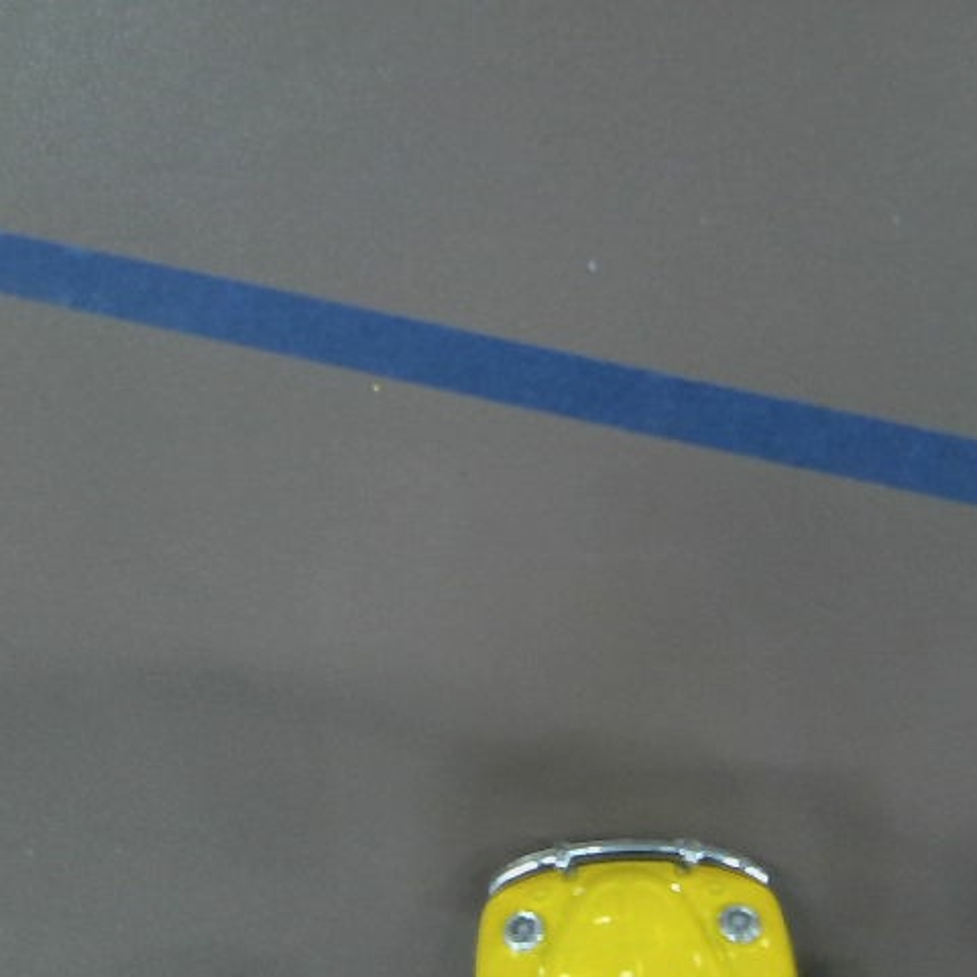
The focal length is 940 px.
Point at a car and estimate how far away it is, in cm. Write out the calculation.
Position in the image: (625, 906)
Endpoints: (485, 907), (780, 907)
Size in pixels = 780 - 485 = 295 px
Real size: about 4.6 cm
Distance = focal length * real size / size in pixels = 940 * 4.6 / 295 = 14.7 cm
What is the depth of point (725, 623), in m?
0.153
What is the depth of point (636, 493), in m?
0.152
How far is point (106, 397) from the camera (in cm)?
15.3
